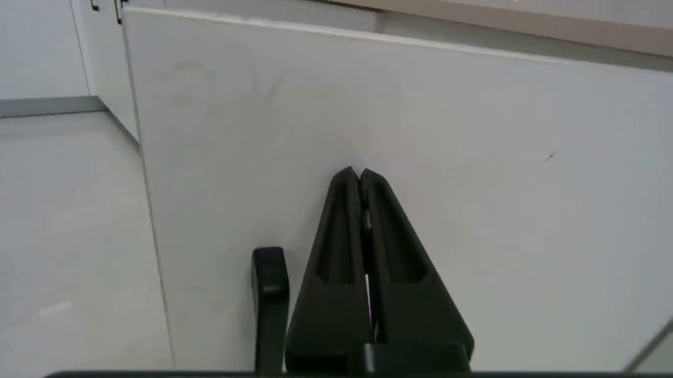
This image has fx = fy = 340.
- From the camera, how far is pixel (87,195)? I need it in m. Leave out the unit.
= 1.187
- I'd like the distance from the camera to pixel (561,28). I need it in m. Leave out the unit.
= 0.317
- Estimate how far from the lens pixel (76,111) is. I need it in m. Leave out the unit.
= 1.616
